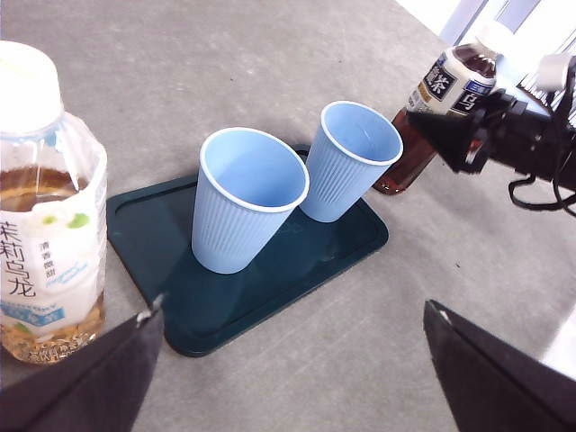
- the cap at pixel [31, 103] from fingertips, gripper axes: left: 9.3 cm / up: 5.8 cm / forward: 4.2 cm
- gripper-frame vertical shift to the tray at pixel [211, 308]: down: 12.0 cm
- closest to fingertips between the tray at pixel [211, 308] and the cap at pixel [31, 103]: the cap
